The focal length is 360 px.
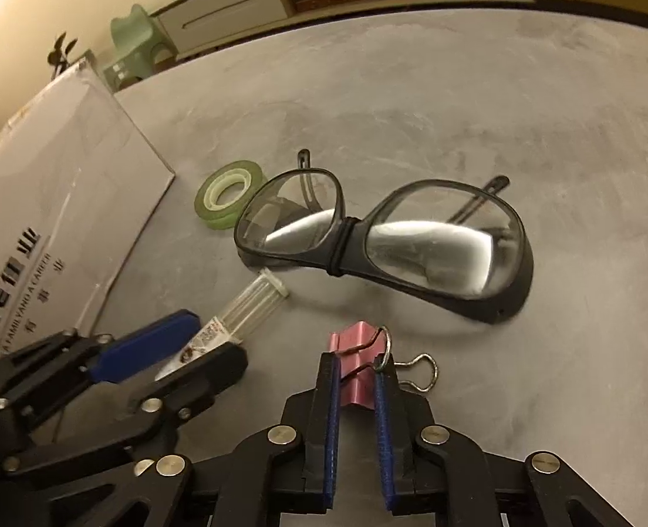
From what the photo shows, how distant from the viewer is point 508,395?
11.4cm

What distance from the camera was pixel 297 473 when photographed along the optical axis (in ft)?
0.230

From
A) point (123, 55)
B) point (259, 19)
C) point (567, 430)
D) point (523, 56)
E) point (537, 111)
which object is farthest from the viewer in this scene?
point (123, 55)

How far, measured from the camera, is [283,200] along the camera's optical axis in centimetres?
17.8

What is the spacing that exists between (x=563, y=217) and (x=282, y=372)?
146mm

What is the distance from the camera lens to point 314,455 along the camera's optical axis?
0.074 m

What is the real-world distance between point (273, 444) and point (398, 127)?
7.46 inches

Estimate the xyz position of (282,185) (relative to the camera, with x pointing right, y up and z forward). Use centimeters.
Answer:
(-2.2, 4.1, 18.6)

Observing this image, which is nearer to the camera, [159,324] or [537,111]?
[159,324]

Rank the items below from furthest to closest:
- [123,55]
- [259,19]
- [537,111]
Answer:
[123,55] > [259,19] > [537,111]

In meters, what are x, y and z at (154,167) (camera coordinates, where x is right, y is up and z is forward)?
(-0.125, 0.070, 0.240)

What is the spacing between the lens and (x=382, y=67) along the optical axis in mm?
252

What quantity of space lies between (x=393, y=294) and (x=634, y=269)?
0.113 meters

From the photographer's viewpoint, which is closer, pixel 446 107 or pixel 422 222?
pixel 422 222

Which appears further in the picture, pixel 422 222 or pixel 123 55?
pixel 123 55

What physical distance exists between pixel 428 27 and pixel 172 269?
296 mm

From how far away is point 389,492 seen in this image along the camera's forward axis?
6.4cm

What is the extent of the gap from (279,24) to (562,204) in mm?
1453

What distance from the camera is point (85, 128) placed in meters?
0.179

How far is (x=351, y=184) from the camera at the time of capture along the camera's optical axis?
193mm

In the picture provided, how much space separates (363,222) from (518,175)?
8.9 cm

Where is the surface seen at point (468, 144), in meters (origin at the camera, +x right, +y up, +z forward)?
(0.079, 0.066, 0.182)

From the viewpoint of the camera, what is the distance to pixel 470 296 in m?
0.121
